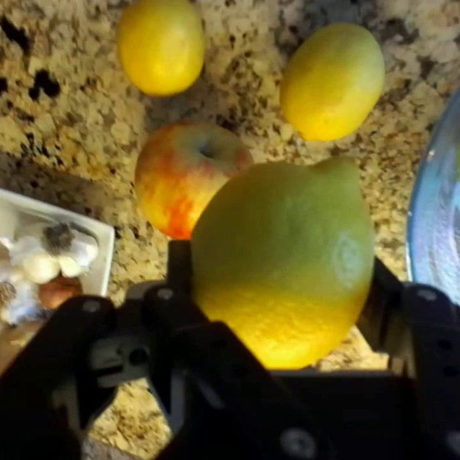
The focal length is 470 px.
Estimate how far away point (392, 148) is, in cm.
32.4
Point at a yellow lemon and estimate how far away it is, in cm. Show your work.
Location: (161, 36)
Opposite edges: (117, 47), (204, 47)
Size in pixels = 204 − 117 = 87 px
Physical size ≈ 5.4 cm
Distance from the camera = focal length × physical size / size in pixels = 470 × 5.4 / 87 = 29.2 cm
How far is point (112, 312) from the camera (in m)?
0.12
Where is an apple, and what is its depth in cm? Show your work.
Location: (195, 154)
Opposite edges: (145, 216), (220, 127)
Size in pixels = √((220 − 145)² + (216 − 127)²) = 116 px
Physical size ≈ 7.8 cm
Distance from the camera = focal length × physical size / size in pixels = 470 × 7.8 / 116 = 31.6 cm
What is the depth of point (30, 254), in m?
0.37
